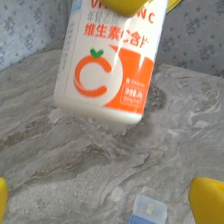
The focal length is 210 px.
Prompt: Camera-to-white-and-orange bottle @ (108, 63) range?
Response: About 8.2 centimetres.

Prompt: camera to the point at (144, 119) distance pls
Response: About 43.1 centimetres.

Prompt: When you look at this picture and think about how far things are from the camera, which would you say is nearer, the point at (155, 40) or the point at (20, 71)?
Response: The point at (155, 40).

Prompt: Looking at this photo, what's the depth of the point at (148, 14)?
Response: About 8.2 centimetres.

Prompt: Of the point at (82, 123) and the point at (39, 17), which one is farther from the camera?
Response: The point at (39, 17).

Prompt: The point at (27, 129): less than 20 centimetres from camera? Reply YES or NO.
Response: NO.

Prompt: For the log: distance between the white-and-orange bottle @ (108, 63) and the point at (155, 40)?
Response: About 2.4 centimetres.

